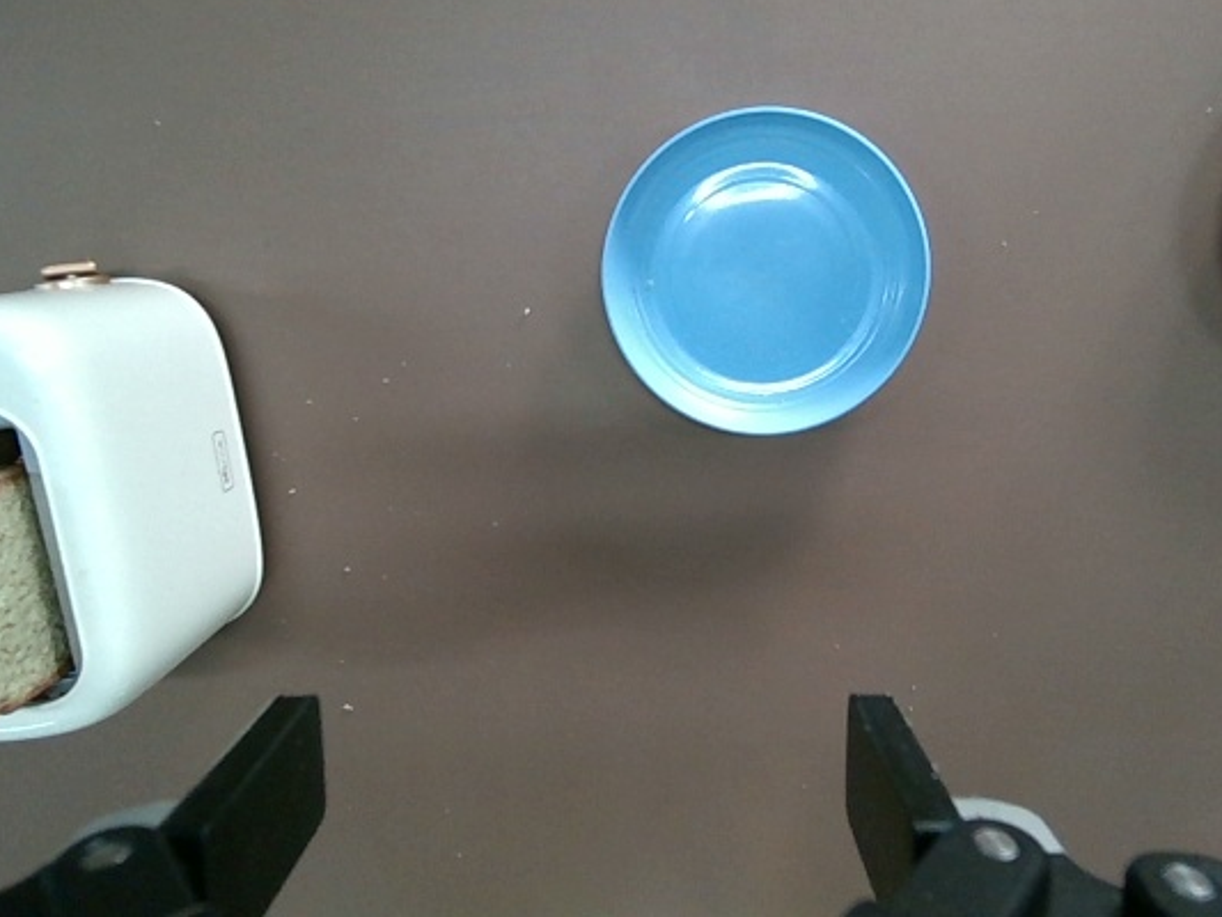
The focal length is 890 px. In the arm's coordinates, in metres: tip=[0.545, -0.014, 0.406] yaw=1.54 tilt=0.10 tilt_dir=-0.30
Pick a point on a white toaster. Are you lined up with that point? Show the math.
White toaster: pixel (134, 482)
Spot straight below the gripper: (646, 356)
Error right in the picture ~ -0.261 m
Error up in the picture ~ -0.042 m
Picture right, in the arm's axes = (cos(yaw), sin(yaw)) = (cos(1.54), sin(1.54)) = (0.031, 1.000)
Picture up, in the arm's axes = (-sin(yaw), cos(yaw)) = (-1.000, 0.031)
Move = error right * picture right + error up * picture up = -0.261 * (0.031, 1.000) + (-0.042) * (-1.000, 0.031) = (0.034, -0.262) m
New position = tip + move = (0.545, -0.014) + (0.034, -0.262) = (0.579, -0.276) m
Distance to move = sqrt(0.034**2 + (-0.262)**2) = 0.264 m
Lined up (within 0.02 m)? 0.264 >= 0.02, so no
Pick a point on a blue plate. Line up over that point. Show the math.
Blue plate: pixel (769, 269)
Spot straight below the gripper: (646, 356)
Error right in the picture ~ 0.077 m
Error up in the picture ~ 0.051 m
Picture right, in the arm's axes = (cos(yaw), sin(yaw)) = (cos(1.54), sin(1.54)) = (0.031, 1.000)
Picture up, in the arm's axes = (-sin(yaw), cos(yaw)) = (-1.000, 0.031)
Move = error right * picture right + error up * picture up = 0.077 * (0.031, 1.000) + 0.051 * (-1.000, 0.031) = (-0.049, 0.079) m
New position = tip + move = (0.545, -0.014) + (-0.049, 0.079) = (0.496, 0.065) m
Distance to move = sqrt((-0.049)**2 + 0.079**2) = 0.093 m
Lined up before moving (within 0.02 m)? 0.093 >= 0.02, so no
